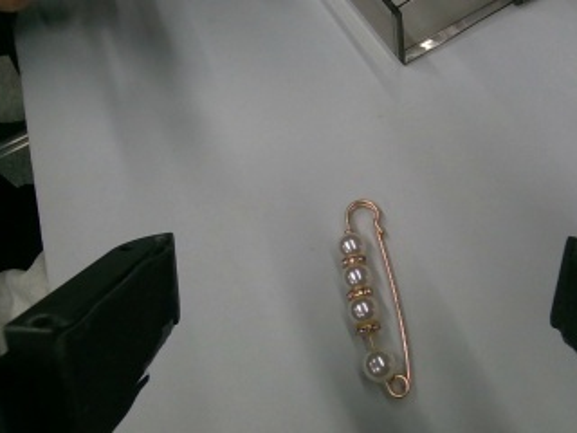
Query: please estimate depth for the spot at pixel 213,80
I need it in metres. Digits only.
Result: 0.216
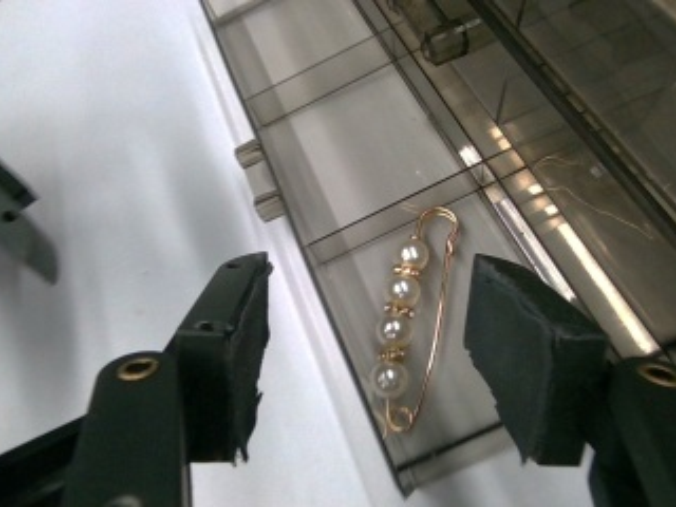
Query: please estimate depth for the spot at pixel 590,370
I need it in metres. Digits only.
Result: 0.069
